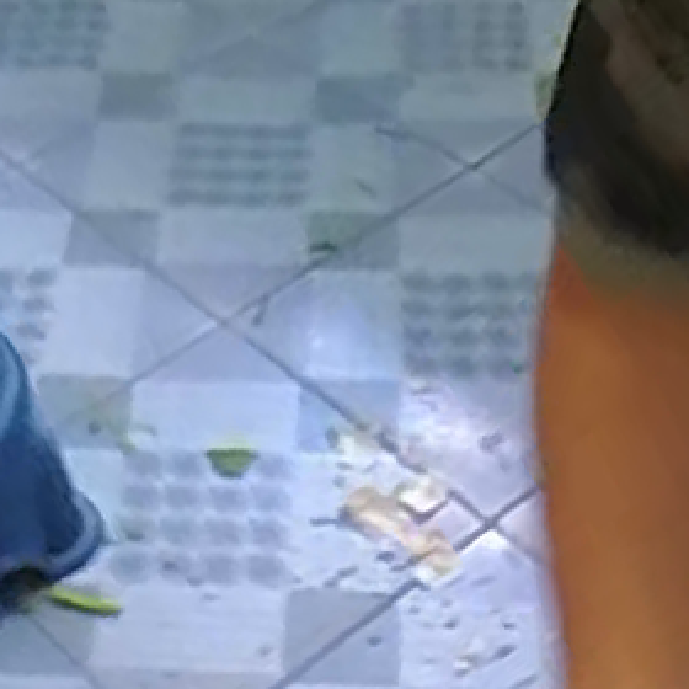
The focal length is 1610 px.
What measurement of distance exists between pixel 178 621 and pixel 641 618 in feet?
2.171

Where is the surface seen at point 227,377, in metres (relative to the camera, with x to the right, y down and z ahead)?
(-0.093, 0.026, 1.276)

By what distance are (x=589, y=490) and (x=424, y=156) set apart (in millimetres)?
1036

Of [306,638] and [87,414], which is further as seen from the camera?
[87,414]

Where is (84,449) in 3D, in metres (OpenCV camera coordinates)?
(-0.199, 0.080, 1.227)

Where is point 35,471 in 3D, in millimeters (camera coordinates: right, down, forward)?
(-213, 87, 1099)

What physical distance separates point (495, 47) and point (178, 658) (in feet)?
2.543

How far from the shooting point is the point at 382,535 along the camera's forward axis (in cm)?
116.8

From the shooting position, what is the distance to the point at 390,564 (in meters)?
1.148

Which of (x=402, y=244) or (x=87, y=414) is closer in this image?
(x=87, y=414)

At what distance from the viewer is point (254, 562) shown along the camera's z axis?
1144mm

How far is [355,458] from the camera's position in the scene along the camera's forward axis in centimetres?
121.7

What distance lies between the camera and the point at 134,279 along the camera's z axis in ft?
4.456

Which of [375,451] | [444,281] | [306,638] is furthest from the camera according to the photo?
[444,281]

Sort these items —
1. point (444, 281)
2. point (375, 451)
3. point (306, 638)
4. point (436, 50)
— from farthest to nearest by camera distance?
point (436, 50) > point (444, 281) > point (375, 451) > point (306, 638)

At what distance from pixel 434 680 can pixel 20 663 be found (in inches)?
11.08

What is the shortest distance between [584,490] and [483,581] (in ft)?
2.177

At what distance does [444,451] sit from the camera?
1.218 m

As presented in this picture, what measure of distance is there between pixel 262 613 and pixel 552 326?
2.203 ft

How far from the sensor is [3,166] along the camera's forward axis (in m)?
1.477

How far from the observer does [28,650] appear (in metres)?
1.092

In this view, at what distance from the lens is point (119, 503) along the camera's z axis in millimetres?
1195

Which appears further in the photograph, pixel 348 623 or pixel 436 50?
pixel 436 50
